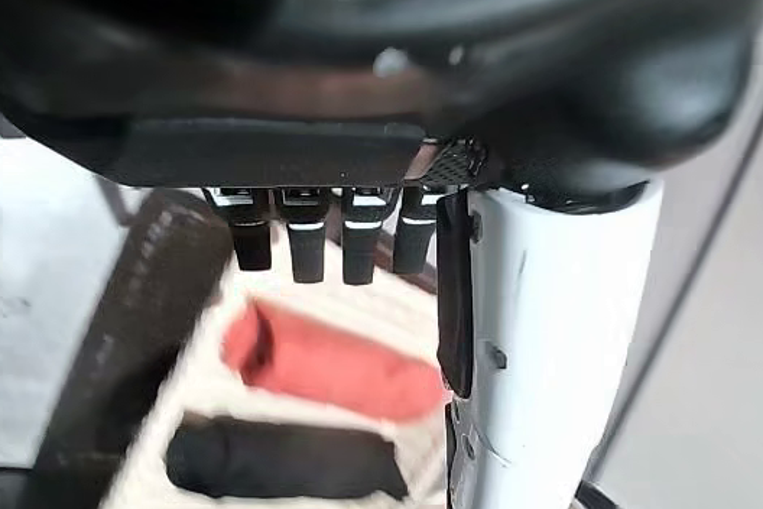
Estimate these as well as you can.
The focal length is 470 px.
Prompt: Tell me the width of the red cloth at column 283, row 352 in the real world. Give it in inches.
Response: 2.3

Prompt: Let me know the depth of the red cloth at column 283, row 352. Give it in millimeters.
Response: 339

